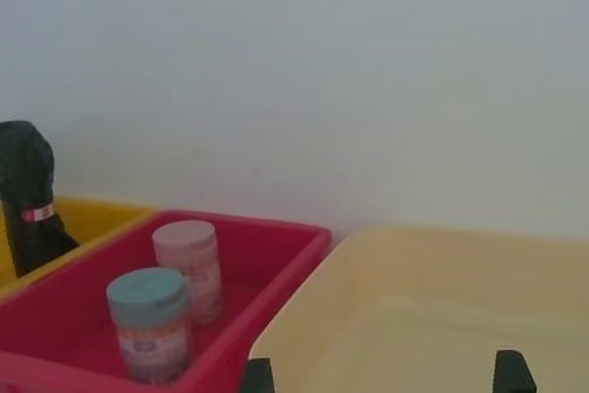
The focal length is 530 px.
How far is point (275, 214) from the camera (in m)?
0.499
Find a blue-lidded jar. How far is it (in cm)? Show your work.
Position in the image: (147, 299)
Opposite edges: (117, 332), (187, 320)
Size in pixels = sqrt((187 - 117)^2 + (332 - 320)^2) = 71 px
True size ≈ 4.4 cm
Distance from the camera = focal length * true size / size in pixels = 530 * 4.4 / 71 = 32.8 cm
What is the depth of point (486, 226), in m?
0.448
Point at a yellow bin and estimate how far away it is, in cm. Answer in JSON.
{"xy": [93, 221], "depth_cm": 53.1}
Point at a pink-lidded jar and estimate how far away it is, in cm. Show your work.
Position in the image: (186, 245)
Opposite edges: (181, 221), (201, 324)
Size in pixels = sqrt((201 - 181)^2 + (324 - 221)^2) = 105 px
True size ≈ 8.8 cm
Distance from the camera = focal length * true size / size in pixels = 530 * 8.8 / 105 = 44.4 cm
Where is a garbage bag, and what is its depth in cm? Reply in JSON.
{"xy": [15, 151], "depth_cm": 42.0}
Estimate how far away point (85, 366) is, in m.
0.400
